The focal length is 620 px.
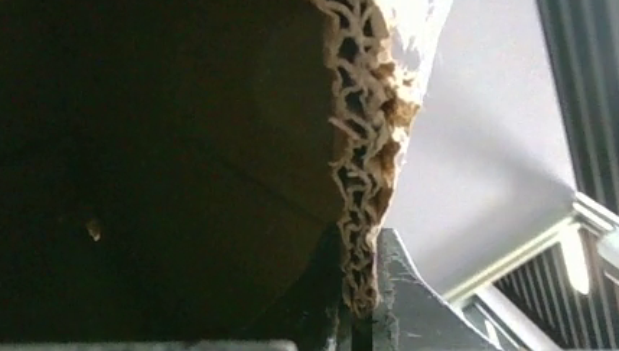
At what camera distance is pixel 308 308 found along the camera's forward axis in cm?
9.3

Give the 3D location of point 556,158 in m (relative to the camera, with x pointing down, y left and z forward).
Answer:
(-0.026, -0.375, 0.906)

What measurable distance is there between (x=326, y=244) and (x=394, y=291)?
0.030 meters

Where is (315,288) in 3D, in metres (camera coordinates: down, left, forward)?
(0.018, -0.001, 0.102)

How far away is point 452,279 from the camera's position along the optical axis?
0.898 m

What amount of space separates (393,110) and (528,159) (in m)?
0.850

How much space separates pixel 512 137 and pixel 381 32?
828mm

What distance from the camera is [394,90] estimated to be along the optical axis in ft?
0.303

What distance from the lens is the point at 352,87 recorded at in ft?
0.303

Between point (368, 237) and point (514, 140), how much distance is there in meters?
0.818

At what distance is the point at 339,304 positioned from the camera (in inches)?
3.85

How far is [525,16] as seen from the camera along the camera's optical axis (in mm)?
813

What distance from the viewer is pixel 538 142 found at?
0.885m

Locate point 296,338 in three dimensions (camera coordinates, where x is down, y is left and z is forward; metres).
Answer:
(0.022, 0.001, 0.083)

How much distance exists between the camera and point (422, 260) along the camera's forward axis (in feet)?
2.852

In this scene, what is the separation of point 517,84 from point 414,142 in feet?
0.579

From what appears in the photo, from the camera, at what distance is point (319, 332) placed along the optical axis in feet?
0.278
